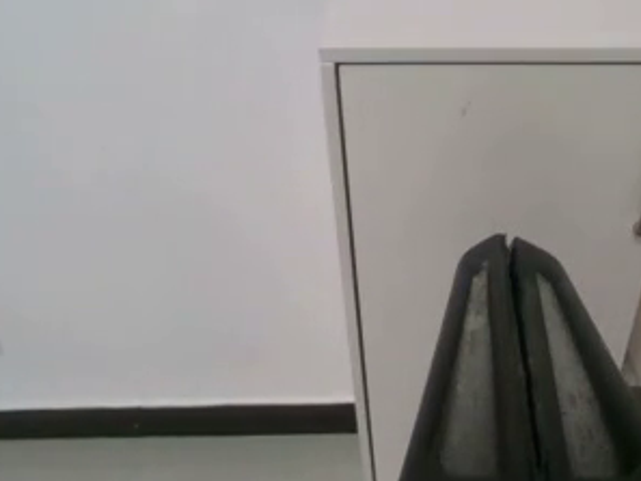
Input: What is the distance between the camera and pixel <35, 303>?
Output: 1163 millimetres
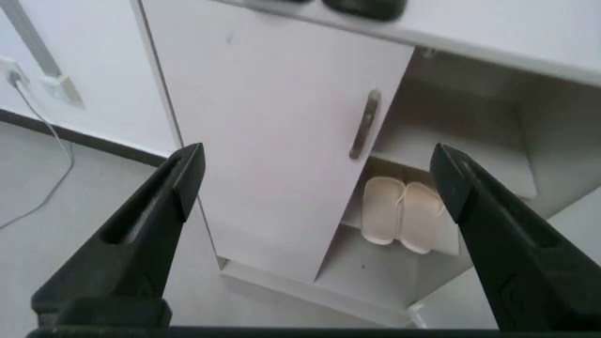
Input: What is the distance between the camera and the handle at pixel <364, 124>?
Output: 358 millimetres
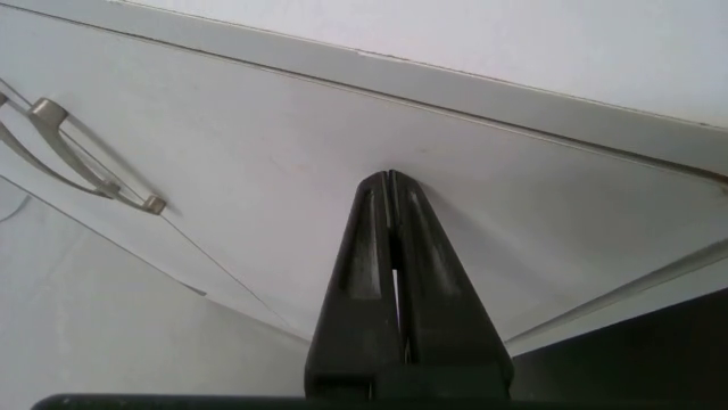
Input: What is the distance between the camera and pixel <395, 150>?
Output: 125 millimetres
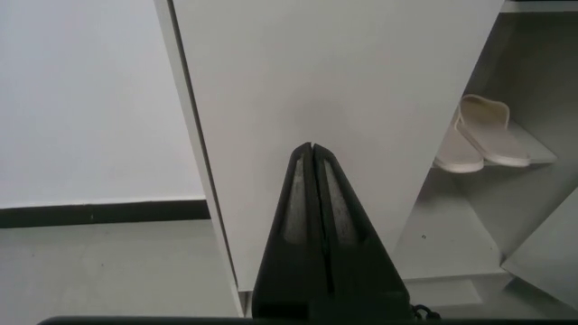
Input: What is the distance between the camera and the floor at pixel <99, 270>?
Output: 753 millimetres
